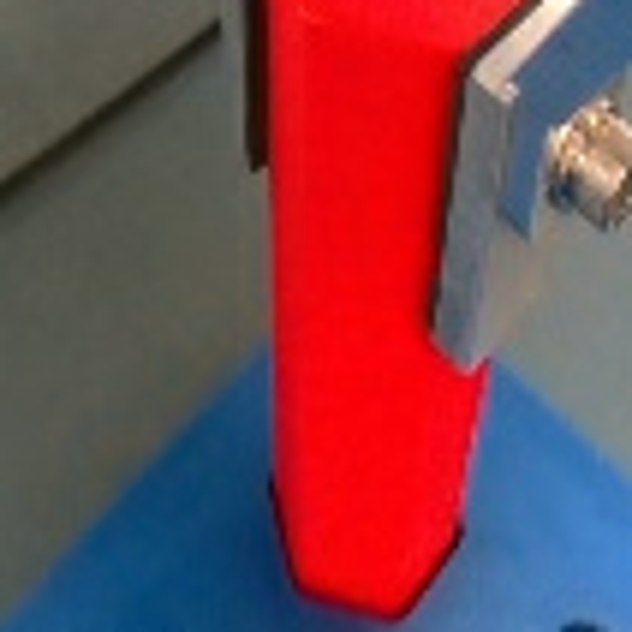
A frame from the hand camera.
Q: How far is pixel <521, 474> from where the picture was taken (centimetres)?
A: 21.5 cm.
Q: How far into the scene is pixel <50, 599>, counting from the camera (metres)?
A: 0.199 m.
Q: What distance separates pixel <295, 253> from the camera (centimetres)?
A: 14.2 cm.
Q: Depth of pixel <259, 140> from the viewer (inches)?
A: 5.7 in.
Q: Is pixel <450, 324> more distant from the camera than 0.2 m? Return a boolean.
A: False
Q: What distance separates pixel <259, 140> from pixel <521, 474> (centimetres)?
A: 10.1 cm.
